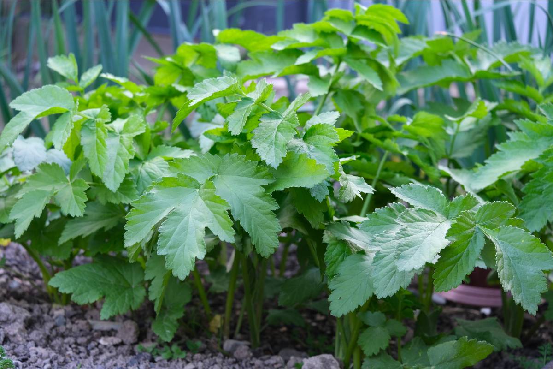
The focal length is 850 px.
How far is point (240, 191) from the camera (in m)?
0.89
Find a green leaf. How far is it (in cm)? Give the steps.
Location: (240, 193)
Edges: (202, 155), (277, 246)
Apparent size = √((277 − 202)² + (246 − 155)²) = 118 px
Real size ≈ 12.4 cm
Depth = focal length × real size ÷ apparent size = 850 × 12.4 ÷ 118 = 89.3 cm
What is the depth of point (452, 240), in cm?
87.0
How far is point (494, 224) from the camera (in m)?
0.88
